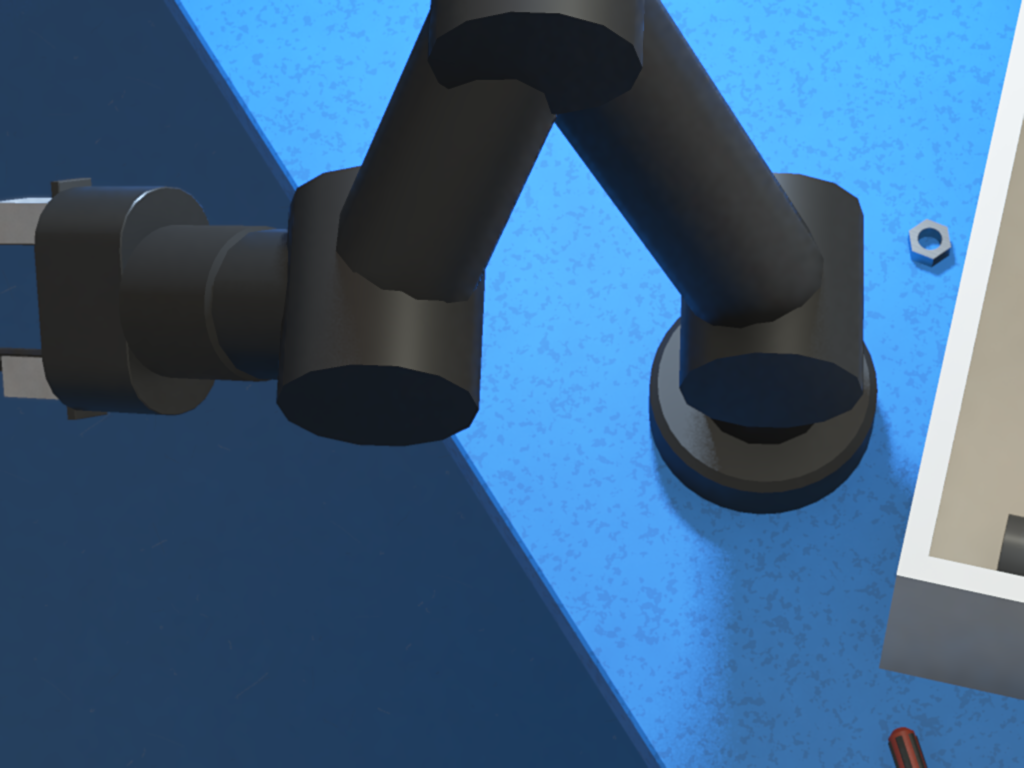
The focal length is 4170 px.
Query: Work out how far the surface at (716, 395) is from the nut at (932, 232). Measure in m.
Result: about 0.21 m
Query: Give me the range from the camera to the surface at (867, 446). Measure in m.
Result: about 2.02 m
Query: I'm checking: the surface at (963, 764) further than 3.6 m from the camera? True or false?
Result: false
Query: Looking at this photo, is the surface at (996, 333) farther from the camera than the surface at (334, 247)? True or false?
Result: true
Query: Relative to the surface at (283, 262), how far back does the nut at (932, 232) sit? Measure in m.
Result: about 0.33 m
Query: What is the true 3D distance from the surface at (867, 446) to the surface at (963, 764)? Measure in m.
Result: about 0.16 m
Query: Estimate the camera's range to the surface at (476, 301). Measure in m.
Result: about 1.72 m
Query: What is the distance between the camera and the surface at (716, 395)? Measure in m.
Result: about 1.90 m
